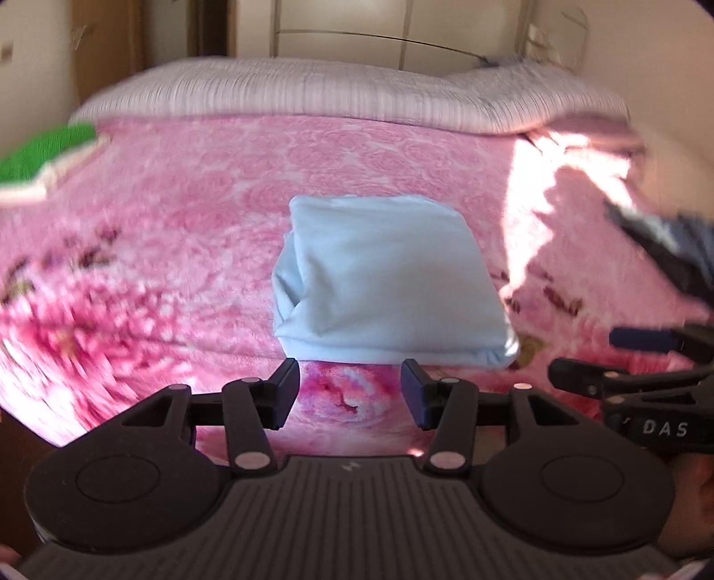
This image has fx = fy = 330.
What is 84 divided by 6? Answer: 84 divided by 6 is 14.
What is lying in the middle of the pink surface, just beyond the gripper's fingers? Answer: It is a folded piece of light blue fabric.
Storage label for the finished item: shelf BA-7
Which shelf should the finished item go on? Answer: It should go on shelf BA-7.
Distance of the pink floral blanket @ x=179, y=231 from camera < 31 cm? Answer: No.
Need the closer of the spot at x=608, y=105 and the spot at x=583, y=437 to the camera. Answer: spot at x=583, y=437
So how far away from us is the spot at x=476, y=274 in this picture? I need it in centimetres. Round it. Answer: 36
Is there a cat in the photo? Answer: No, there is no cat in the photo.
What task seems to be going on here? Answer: Someone or something seems to be folding laundry.
depth from camera for the spot at x=354, y=317
I need it in centimetres. Round it. Answer: 29
